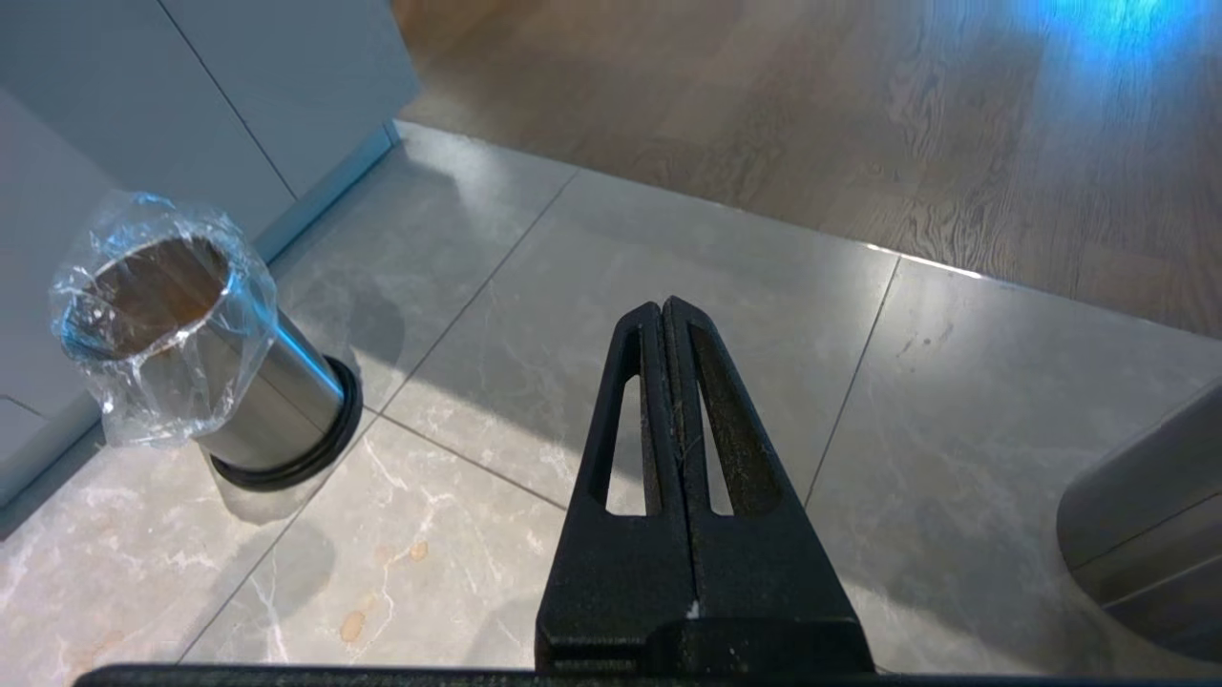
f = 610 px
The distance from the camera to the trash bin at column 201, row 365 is 64.9cm.
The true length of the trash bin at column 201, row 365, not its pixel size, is 38.4cm.
